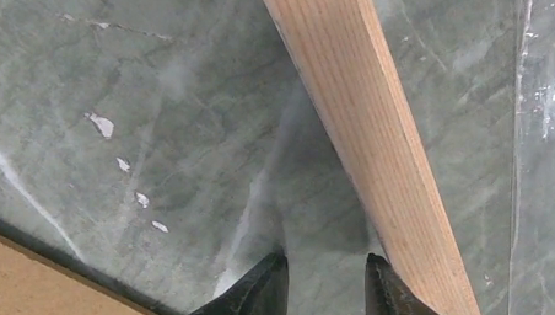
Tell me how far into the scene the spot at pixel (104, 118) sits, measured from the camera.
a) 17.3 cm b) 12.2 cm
b
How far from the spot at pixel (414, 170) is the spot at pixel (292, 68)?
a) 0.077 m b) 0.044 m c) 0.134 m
b
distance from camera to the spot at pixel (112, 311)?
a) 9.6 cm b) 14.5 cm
b
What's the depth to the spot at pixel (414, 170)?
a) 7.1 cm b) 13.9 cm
b
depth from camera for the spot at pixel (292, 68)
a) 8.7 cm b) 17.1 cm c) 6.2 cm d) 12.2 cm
d
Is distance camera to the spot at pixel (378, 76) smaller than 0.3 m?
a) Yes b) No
a
